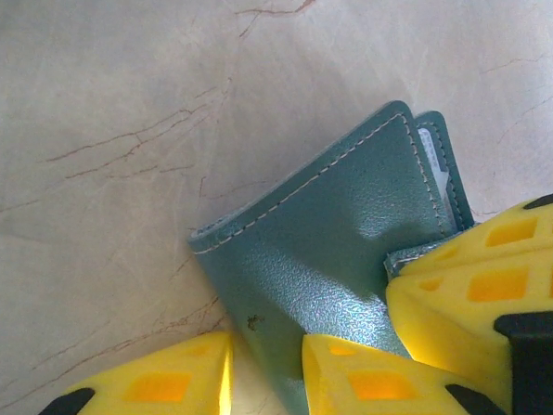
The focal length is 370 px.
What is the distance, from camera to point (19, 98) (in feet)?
0.216

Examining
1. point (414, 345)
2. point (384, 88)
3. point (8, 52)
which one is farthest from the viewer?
point (384, 88)

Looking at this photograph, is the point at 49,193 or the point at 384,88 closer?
the point at 49,193

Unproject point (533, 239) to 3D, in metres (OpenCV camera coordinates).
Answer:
(0.052, 0.007, 0.074)

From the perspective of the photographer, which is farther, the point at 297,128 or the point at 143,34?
the point at 297,128

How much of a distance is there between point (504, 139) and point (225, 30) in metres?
0.125

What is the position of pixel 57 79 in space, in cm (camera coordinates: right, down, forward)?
(-4.2, -2.5, 6.9)

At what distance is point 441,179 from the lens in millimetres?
117

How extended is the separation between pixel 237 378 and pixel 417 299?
5.1cm

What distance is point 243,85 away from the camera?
0.089 meters

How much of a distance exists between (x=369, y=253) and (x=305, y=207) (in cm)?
2.3

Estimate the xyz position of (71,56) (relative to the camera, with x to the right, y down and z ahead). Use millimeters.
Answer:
(-40, -30, 70)

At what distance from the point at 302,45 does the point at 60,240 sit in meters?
0.075

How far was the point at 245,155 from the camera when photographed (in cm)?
9.1

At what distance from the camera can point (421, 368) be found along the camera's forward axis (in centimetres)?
6.9

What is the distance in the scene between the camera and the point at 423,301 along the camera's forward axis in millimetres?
76

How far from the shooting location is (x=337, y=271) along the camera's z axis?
0.092m

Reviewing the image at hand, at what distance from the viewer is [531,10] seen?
15.4 cm

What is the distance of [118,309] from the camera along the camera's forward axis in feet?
0.256

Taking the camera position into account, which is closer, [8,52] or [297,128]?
[8,52]

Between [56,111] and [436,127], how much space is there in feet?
0.350

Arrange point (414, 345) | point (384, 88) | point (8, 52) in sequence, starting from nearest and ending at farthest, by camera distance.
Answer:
point (8, 52)
point (414, 345)
point (384, 88)

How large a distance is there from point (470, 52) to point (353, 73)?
59 mm
